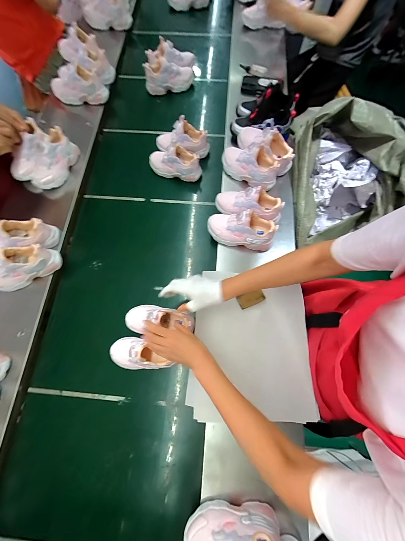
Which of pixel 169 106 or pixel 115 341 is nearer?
pixel 115 341

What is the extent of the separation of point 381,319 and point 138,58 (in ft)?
4.829

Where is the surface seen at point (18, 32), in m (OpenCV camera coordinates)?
(-0.782, -1.001, 0.968)

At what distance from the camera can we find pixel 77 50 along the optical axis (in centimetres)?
81.9

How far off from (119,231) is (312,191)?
0.685m

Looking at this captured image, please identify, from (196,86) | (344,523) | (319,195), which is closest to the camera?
(344,523)

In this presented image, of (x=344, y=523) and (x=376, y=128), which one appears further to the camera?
(x=376, y=128)

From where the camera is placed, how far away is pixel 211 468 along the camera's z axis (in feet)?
1.476

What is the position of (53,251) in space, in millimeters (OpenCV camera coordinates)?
(-446, -51, 630)

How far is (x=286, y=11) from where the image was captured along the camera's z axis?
0.855 m

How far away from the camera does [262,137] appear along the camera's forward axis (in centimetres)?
65.5

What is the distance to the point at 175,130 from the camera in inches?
29.73

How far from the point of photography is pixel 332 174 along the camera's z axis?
0.762 meters

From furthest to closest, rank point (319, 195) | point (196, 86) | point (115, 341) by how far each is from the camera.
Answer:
point (196, 86) > point (319, 195) > point (115, 341)

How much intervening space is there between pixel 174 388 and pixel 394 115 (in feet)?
3.468

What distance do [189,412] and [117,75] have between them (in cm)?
129.0

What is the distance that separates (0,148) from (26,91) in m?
0.997

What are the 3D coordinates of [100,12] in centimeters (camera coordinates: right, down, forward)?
(-43.1, -107.8, 96.4)

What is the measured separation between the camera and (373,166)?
73.0 cm

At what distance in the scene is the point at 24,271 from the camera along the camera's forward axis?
0.576 metres

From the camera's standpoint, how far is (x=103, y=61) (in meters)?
0.866

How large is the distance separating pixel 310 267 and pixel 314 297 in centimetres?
17.7

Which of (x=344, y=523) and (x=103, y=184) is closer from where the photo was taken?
(x=344, y=523)
